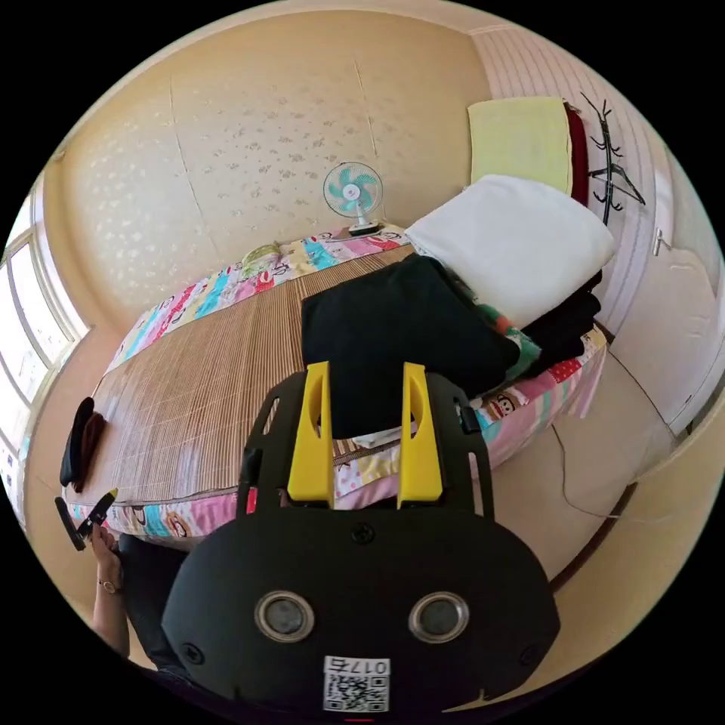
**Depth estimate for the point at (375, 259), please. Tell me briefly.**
Depth: 81.9 cm.

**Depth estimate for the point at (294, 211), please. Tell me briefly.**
Depth: 116.5 cm.

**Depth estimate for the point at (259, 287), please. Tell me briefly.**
Depth: 89.5 cm.

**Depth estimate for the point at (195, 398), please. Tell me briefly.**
Depth: 47.8 cm.

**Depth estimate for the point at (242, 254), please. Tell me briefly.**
Depth: 127.9 cm.

